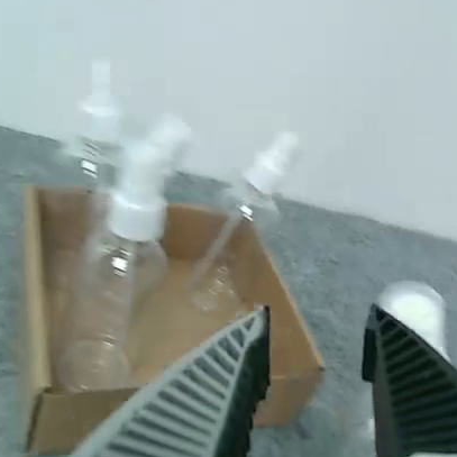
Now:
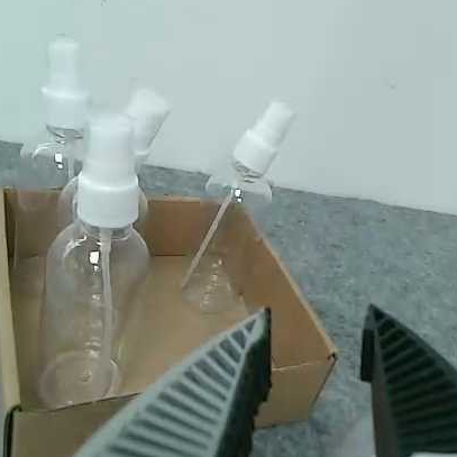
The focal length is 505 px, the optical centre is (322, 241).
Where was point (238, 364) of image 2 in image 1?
on the gripper
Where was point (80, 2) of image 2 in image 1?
[116, 14]
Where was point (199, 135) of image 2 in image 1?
[214, 144]
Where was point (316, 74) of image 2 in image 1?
[329, 98]
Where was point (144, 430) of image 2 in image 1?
on the gripper
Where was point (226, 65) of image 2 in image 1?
[246, 83]
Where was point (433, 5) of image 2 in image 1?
[446, 45]
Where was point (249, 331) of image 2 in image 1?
on the gripper
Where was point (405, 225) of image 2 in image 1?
[400, 246]
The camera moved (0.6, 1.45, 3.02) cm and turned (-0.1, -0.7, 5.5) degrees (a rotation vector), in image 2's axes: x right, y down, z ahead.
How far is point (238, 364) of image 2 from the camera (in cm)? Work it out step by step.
Match in image 1: it moves with the camera, so can't triangulate
Depth by eye ≈ 10.9 cm
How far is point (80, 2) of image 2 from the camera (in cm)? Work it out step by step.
Match in image 1: (116, 14)
Lens distortion: small
Without the rotation = (116, 14) rotated by (0.1, 0.7, -5.5) degrees = (102, 35)
Disparity in y = 35 − 2 = 33 px
Pixels from centre = 35 − 241 = -206 px
Depth = (focal length × move down − pixels from centre × move ahead) ÷ disparity = (505 × 1.45 − (-206) × 3.02) ÷ 33 = (732.25 − (-622.12)) ÷ 33 = 1354.37 ÷ 33 = 41.0 cm
